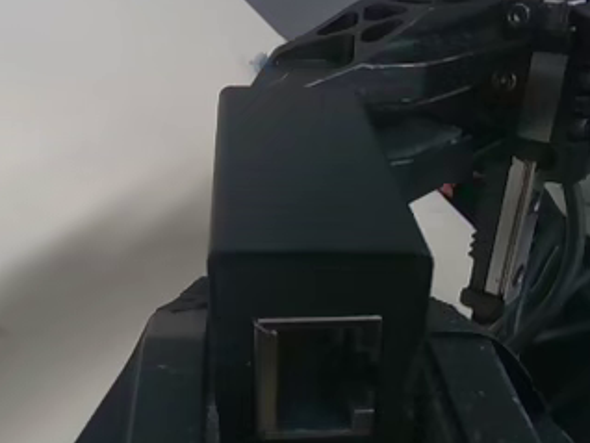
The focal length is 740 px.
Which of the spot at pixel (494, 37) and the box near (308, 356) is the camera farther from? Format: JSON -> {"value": "spot at pixel (494, 37)"}
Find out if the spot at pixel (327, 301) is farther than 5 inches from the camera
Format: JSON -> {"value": false}
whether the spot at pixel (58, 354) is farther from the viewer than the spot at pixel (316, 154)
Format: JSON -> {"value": true}
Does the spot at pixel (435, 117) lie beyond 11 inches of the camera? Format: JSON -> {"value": false}
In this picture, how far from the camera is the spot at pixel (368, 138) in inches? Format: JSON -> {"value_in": 3.5}
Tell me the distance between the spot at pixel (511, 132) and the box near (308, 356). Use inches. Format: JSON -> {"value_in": 4.0}
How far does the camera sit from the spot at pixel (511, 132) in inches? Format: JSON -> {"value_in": 6.2}
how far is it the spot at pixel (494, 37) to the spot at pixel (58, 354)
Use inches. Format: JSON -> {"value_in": 6.0}
